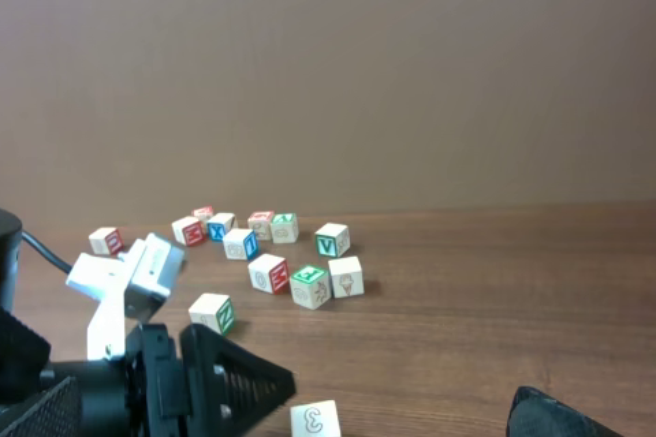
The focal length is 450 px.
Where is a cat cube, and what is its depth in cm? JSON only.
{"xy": [309, 280], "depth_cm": 43.3}
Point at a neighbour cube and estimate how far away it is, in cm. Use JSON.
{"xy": [286, 223], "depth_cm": 57.1}
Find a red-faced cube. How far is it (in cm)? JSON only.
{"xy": [187, 226], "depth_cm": 61.6}
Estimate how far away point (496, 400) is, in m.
0.31
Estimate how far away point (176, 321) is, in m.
0.46
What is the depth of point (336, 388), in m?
0.34
